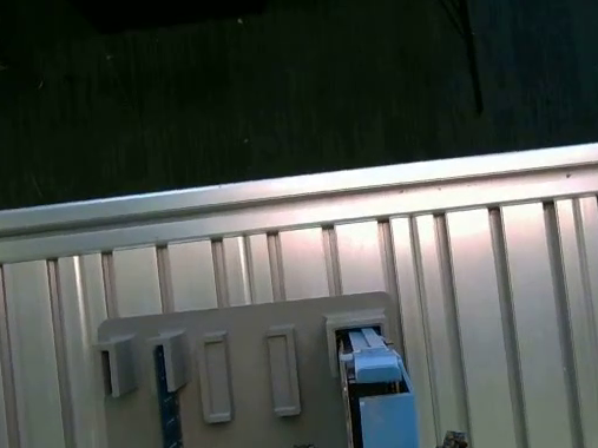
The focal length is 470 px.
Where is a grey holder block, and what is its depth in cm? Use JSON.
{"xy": [282, 349], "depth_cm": 31.2}
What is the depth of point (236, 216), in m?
0.33
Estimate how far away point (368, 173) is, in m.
0.33
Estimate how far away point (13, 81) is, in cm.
115.2
